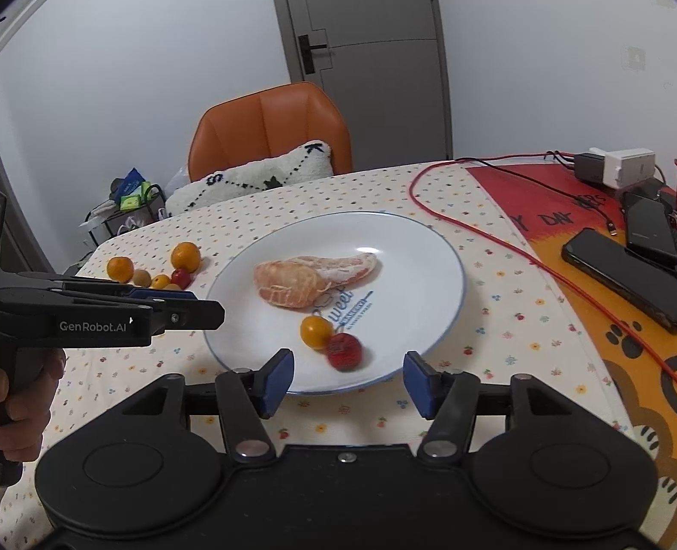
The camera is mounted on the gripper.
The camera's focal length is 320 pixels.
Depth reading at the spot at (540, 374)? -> 0.181 m from the camera.
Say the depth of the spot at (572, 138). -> The depth is 0.690 m.
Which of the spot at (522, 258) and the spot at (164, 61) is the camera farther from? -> The farther one is the spot at (164, 61).
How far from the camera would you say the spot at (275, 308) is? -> 0.280 m or so.
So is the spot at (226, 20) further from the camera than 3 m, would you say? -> No.
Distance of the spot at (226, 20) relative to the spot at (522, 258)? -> Around 1.929 m, point to point.
